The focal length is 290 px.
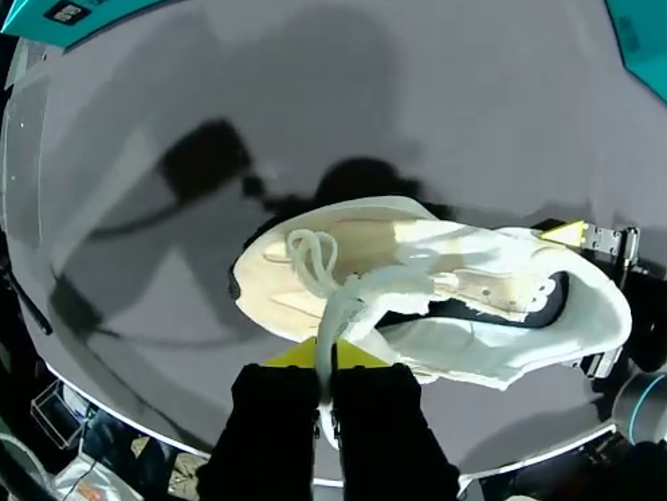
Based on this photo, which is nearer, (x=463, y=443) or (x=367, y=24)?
(x=367, y=24)

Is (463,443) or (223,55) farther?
(463,443)

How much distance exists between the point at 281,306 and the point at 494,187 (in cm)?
19.1

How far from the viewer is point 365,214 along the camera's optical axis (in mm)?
189

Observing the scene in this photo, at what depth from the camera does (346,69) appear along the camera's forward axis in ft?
0.626

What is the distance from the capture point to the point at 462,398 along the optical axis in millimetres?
264

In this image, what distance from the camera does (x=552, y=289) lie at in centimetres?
17.9

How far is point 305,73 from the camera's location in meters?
0.194

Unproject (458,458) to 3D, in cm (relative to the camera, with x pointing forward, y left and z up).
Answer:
(29.9, -17.6, -30.4)

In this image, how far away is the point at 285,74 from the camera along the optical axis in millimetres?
196

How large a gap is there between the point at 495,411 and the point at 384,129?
1.126 ft

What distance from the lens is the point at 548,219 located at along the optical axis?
205 mm

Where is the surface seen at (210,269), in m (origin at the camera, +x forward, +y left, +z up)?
(0.245, 0.114, -0.018)

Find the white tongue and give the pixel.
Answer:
(346, 309)

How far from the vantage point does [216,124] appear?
21.0 cm

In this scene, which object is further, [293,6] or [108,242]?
[108,242]

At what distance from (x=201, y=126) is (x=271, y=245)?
13.2 cm

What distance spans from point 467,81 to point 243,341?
31.2 centimetres
